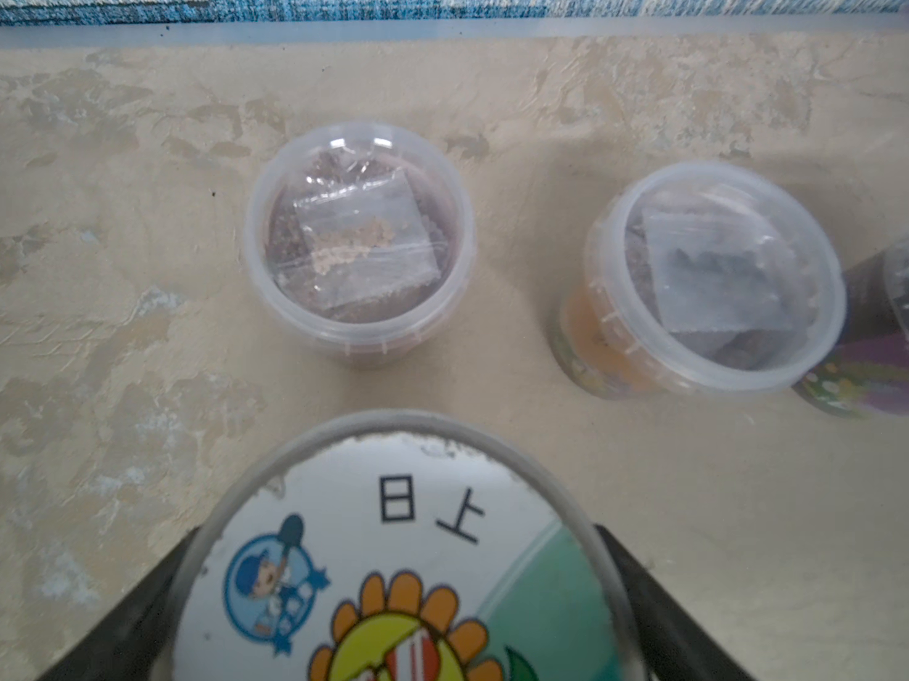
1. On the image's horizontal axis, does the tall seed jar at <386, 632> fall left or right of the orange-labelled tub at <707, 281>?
left
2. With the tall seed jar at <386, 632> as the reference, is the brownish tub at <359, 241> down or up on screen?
up
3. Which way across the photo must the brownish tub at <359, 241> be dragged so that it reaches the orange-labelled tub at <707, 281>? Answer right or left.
right
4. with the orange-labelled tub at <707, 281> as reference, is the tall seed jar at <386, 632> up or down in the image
down
